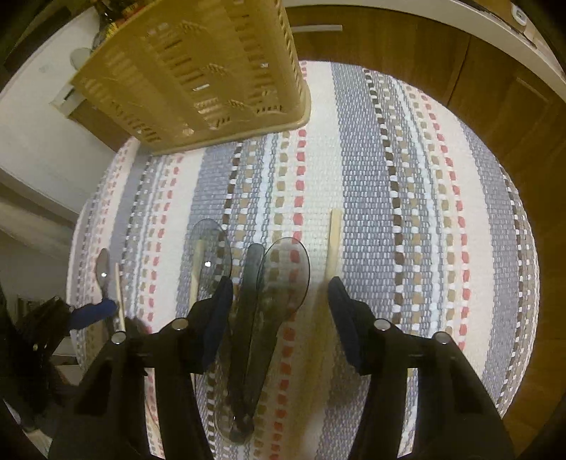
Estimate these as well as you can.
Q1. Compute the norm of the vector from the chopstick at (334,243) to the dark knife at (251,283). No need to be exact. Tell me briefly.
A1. approx 0.06m

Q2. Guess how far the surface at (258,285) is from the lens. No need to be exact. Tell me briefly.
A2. Around 0.14m.

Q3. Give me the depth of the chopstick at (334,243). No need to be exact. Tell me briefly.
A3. About 0.14m.

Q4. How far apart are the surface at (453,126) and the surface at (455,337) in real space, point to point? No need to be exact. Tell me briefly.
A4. Somewhere around 0.18m.

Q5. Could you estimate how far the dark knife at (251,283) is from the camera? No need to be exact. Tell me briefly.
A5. About 0.15m.

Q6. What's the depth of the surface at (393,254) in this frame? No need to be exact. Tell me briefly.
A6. The surface at (393,254) sits about 0.13m away.

